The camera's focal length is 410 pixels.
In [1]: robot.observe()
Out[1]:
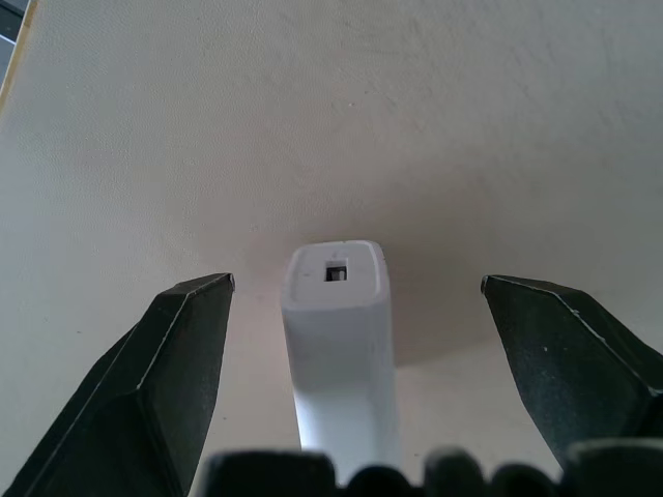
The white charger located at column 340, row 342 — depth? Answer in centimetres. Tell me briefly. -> About 8.3 cm.
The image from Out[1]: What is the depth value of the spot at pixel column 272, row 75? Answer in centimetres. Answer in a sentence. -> The camera is 10.3 cm from the spot at pixel column 272, row 75.
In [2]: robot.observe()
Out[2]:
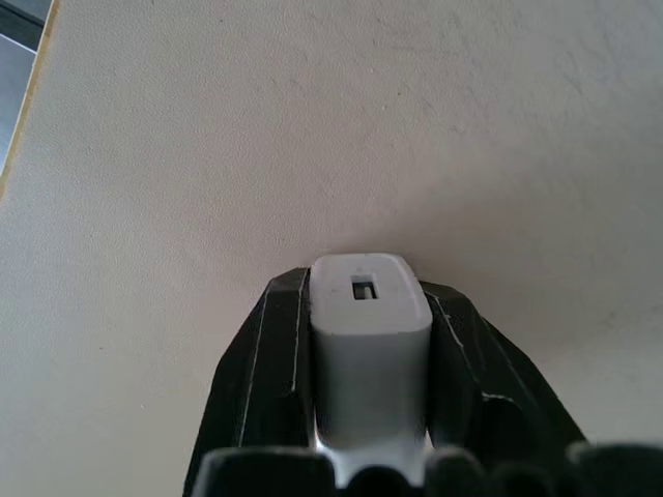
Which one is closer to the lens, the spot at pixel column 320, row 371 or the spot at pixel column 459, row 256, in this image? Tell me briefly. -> the spot at pixel column 320, row 371
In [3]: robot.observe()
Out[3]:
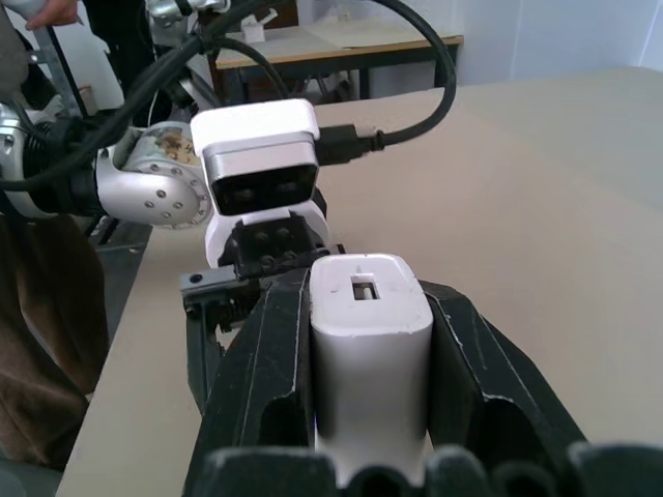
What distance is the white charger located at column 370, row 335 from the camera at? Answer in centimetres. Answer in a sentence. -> The camera is 6.8 cm from the white charger located at column 370, row 335.
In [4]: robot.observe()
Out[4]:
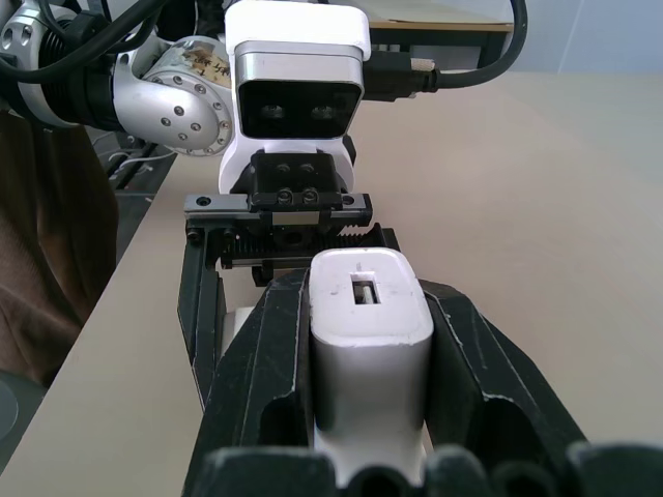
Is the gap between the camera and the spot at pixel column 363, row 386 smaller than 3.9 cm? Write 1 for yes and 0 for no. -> 0
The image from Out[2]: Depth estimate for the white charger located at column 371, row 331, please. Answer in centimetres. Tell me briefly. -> Around 7.0 cm.
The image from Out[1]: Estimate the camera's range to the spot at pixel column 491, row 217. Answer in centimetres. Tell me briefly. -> Looks like 10.7 cm.
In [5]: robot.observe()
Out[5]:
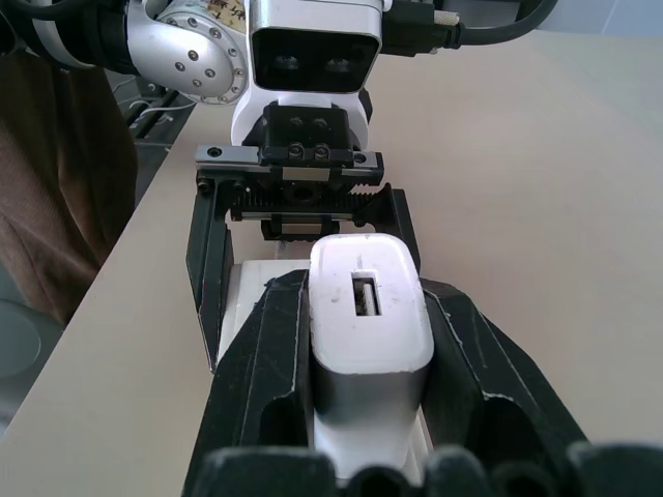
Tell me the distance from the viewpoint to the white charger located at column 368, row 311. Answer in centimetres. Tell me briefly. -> Somewhere near 7.9 cm.
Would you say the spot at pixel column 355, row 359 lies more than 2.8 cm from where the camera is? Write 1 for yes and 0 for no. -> 1
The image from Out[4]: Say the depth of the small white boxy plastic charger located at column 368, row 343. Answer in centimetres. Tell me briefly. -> Around 6.9 cm.
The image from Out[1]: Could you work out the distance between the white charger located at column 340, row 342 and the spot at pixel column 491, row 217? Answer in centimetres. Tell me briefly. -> Roughly 5.4 cm in a straight line.
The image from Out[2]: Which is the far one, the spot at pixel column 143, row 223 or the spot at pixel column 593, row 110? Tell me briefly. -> Probably the spot at pixel column 143, row 223.
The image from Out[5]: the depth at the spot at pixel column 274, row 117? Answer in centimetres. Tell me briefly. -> Maybe 16.3 cm.
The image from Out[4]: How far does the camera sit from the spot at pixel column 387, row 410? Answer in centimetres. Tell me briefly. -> Close to 7.6 cm.
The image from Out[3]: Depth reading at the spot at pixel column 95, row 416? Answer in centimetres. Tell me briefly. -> Depth: 21.0 cm.
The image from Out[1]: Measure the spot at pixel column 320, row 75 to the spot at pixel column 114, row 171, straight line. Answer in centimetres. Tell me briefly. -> About 6.4 cm.
